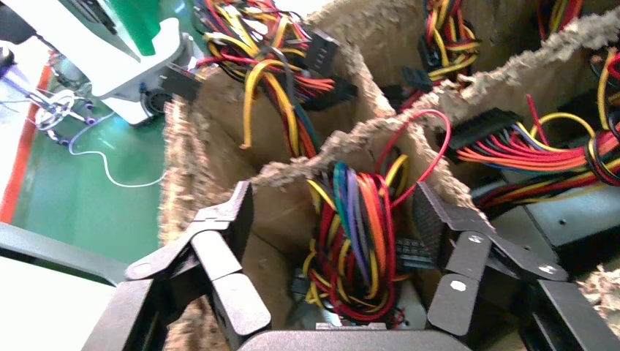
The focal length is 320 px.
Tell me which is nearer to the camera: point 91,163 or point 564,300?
point 564,300

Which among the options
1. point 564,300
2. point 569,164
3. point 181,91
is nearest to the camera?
point 564,300

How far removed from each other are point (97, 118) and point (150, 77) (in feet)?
2.121

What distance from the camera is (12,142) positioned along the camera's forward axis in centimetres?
177.1

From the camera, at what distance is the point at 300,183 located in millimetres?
178

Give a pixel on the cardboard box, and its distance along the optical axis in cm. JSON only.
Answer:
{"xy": [219, 109], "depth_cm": 22.3}

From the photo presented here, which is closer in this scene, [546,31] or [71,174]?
[546,31]

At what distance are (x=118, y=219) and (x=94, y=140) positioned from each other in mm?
680

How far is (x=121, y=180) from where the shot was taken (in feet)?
4.960

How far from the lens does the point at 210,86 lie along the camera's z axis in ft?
0.690

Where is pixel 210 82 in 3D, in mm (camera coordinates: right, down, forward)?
(-67, -63, 209)

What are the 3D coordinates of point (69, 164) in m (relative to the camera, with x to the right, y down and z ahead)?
(-1.367, -0.080, 1.777)

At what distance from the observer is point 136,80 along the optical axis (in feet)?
4.750

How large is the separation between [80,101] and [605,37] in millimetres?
2395

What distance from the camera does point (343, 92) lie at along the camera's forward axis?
7.94 inches

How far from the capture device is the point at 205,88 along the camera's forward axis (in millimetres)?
210

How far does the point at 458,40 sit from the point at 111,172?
175.8 centimetres

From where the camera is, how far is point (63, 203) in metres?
1.615
